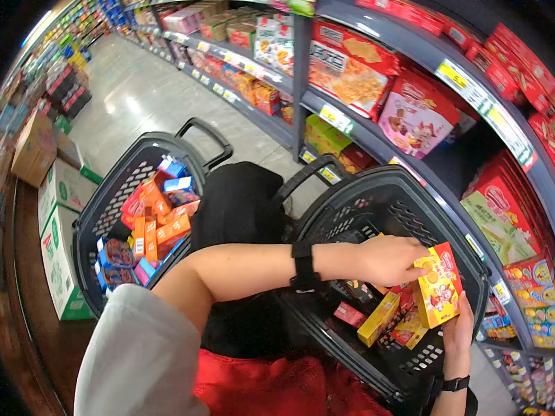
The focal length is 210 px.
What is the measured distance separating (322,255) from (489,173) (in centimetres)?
47.3

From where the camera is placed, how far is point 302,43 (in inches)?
14.13

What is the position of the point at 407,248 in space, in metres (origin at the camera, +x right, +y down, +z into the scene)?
(0.164, 0.050, 0.232)

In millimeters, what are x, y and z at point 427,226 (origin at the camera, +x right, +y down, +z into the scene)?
(346, 37, 405)

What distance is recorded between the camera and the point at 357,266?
22.5 cm

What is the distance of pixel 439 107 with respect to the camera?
0.289 m

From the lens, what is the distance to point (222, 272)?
0.749 feet

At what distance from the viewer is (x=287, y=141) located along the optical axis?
0.797 metres

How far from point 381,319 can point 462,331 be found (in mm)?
235

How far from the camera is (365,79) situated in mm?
367

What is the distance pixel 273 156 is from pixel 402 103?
0.598m

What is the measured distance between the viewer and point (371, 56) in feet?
0.987

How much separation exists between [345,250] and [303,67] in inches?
16.78

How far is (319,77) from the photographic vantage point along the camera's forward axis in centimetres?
45.6

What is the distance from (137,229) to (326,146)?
0.615 m

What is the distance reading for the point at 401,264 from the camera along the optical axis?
8.92 inches

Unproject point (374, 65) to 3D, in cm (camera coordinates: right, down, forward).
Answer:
(18.0, -28.6, 32.0)

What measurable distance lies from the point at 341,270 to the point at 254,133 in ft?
2.763
